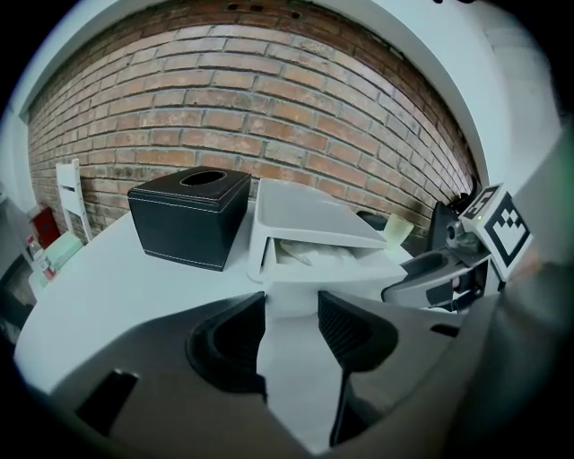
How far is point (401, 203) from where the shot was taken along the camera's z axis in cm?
50.2

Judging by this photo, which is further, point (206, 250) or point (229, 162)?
point (229, 162)

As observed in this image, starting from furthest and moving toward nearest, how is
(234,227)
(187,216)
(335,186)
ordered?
(335,186) → (234,227) → (187,216)

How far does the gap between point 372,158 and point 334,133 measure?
0.536ft

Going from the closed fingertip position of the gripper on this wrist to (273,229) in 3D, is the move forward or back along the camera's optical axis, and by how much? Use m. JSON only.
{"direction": "forward", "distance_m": 0.020}

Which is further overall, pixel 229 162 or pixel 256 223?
pixel 229 162

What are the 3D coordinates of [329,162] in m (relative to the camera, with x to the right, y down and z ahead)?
(0.123, -0.199, 0.381)

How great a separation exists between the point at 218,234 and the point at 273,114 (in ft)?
1.144

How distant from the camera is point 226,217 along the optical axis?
0.475 feet

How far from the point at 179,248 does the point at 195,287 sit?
50mm

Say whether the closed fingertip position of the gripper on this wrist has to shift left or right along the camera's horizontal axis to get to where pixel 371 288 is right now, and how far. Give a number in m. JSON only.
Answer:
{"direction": "right", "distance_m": 0.075}

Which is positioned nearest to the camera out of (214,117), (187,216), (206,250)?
(187,216)

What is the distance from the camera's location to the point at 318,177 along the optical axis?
400 mm

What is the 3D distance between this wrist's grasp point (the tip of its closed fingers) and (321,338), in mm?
70

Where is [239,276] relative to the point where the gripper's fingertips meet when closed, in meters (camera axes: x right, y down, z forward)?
(-0.074, 0.011, 0.054)

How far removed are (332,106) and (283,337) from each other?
50.7cm

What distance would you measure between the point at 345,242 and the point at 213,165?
0.389 metres

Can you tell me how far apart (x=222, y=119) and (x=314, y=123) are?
0.815 ft

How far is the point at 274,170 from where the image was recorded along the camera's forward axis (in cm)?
37.3

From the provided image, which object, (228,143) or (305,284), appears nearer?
(305,284)

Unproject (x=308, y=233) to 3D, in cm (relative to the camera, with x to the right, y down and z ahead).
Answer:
(2.0, 0.6, 13.8)

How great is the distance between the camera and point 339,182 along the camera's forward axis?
0.418 meters

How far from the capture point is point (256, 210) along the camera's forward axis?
6.12 inches

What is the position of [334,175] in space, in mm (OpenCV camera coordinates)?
(146, -167, 404)

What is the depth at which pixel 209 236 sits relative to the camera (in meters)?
0.133

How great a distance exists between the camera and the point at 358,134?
0.343 meters

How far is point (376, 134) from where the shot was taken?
0.348m
